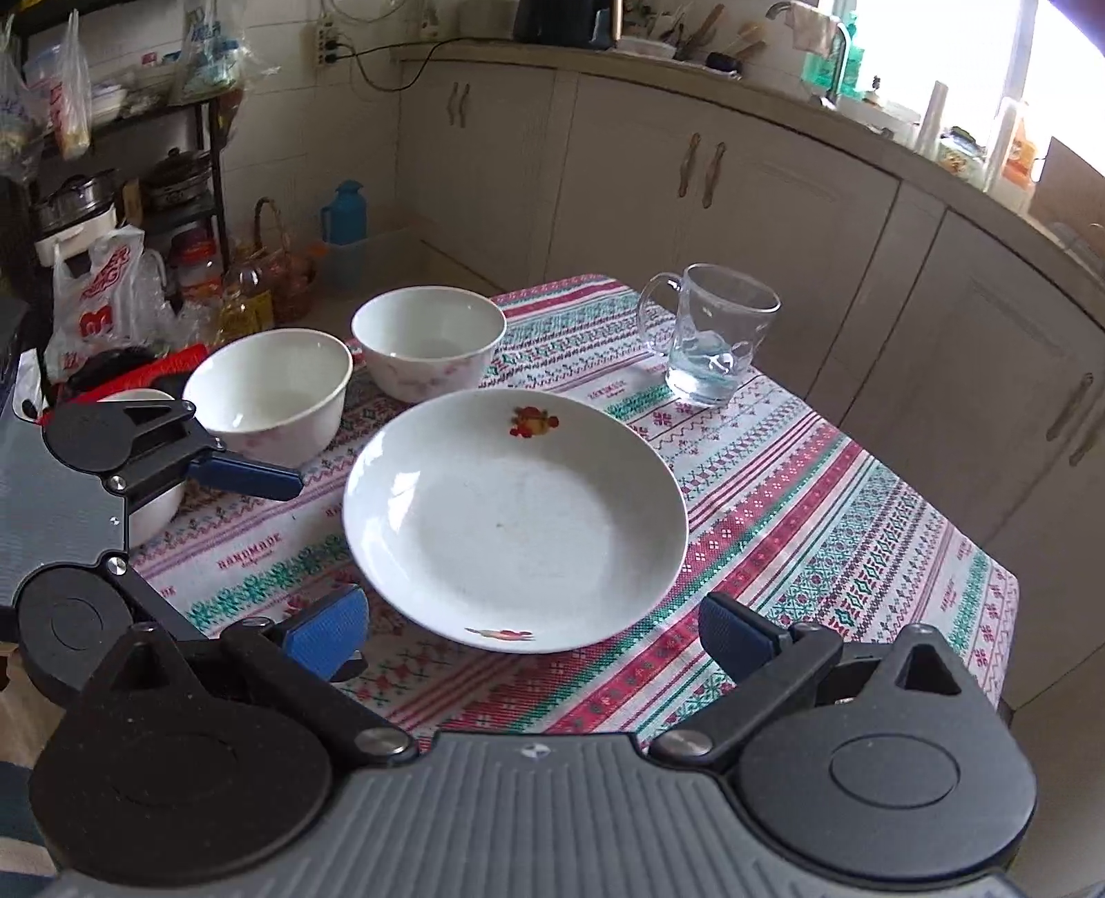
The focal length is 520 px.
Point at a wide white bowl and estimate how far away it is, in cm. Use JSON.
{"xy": [508, 541], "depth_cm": 29.0}
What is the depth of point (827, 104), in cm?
81.8
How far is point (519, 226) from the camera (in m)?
1.302
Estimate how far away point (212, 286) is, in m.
1.166
